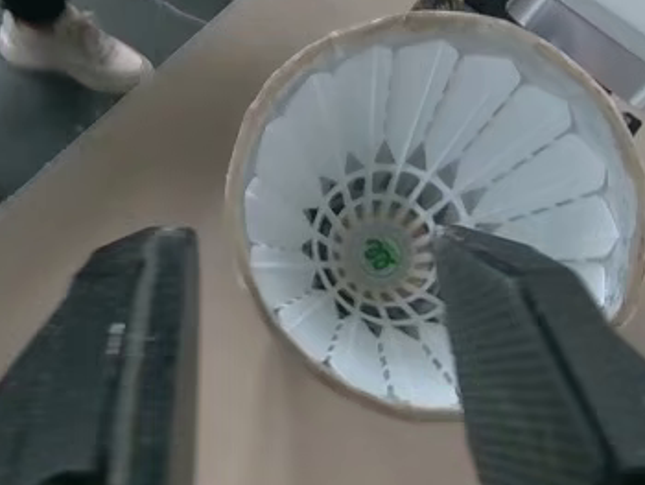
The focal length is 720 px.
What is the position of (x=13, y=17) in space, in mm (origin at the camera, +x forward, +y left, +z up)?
(1080, 495, 361)

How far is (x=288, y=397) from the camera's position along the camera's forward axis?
0.775 feet

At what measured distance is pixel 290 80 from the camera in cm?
15.3

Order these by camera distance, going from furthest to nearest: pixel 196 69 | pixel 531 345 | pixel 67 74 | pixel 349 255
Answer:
1. pixel 67 74
2. pixel 196 69
3. pixel 349 255
4. pixel 531 345

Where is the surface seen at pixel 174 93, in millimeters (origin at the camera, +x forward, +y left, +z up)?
(284, 60, 61)

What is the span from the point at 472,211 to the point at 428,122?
2.4cm

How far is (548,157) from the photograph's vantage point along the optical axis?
16.0 centimetres

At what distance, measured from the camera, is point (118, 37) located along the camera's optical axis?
1243 mm

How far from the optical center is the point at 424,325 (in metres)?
0.179

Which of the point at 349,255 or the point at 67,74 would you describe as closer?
the point at 349,255

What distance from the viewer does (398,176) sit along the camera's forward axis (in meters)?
0.172

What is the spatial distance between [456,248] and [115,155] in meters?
0.195

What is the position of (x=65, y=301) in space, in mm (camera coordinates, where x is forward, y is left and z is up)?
(72, 26, -6)

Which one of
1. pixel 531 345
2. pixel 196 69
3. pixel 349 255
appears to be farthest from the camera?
pixel 196 69

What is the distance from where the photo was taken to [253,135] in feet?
0.518

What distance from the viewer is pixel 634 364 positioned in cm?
6.9

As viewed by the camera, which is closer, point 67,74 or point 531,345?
point 531,345

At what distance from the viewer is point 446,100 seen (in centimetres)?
16.0

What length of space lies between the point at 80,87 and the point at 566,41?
3.774 ft

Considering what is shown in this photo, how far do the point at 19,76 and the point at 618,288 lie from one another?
121.6 centimetres

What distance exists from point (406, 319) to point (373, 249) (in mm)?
19

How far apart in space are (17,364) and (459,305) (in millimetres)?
53
